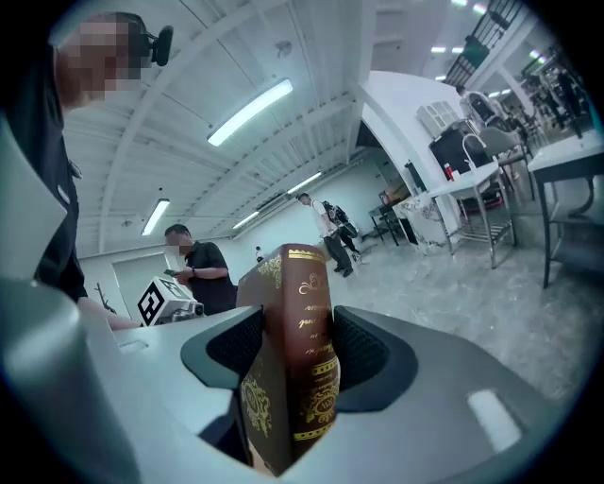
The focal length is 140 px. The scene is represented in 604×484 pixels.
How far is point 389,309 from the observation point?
120.1 centimetres

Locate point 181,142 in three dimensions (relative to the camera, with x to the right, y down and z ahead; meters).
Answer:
(-1.567, -1.273, 1.346)

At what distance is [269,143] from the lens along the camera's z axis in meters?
2.291

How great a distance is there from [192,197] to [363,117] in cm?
393.7

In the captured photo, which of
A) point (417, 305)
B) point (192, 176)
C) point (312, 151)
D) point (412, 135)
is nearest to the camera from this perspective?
point (417, 305)

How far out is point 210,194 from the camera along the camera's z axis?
106.88 inches

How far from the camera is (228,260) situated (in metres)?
5.097

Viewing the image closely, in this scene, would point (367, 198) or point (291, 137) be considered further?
point (367, 198)

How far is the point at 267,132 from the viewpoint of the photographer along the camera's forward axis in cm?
210.3

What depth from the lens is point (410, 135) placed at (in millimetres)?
1368

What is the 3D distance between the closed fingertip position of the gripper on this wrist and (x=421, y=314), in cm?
141.9

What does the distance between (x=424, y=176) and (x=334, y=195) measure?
10.912 feet

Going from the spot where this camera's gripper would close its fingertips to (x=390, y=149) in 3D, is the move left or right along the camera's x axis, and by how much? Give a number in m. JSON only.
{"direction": "right", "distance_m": 1.744}

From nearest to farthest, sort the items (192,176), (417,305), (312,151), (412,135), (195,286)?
(195,286) → (417,305) → (412,135) → (192,176) → (312,151)

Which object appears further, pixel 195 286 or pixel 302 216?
pixel 302 216

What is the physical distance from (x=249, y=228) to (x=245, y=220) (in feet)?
1.022

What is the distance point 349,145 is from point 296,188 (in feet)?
6.612

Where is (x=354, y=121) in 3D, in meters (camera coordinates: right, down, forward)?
(1.127, -2.434, 2.378)

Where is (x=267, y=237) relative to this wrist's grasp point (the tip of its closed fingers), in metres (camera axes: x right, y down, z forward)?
(-1.138, -0.081, 4.834)

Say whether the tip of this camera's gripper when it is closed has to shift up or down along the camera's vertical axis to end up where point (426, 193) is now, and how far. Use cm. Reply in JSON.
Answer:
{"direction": "up", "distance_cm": 66.7}

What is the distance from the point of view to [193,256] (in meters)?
0.958

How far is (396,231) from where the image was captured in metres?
3.207

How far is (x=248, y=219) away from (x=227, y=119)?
376.3 centimetres

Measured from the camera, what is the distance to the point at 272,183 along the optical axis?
13.322 feet

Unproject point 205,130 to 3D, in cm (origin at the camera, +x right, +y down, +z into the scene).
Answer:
(-126.3, -143.2, 142.4)

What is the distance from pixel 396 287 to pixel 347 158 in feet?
13.460

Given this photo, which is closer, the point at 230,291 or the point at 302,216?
the point at 230,291
